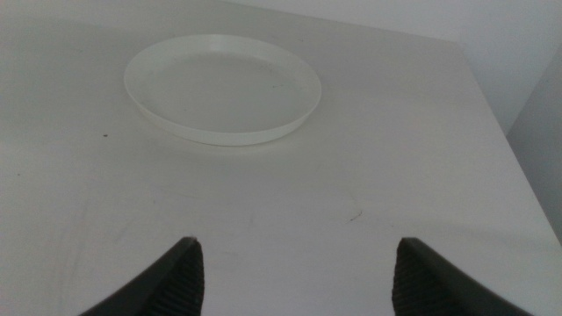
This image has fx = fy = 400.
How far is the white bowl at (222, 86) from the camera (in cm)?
37.9
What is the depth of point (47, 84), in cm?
36.9
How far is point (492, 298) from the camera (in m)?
0.08
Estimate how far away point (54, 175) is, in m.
0.29
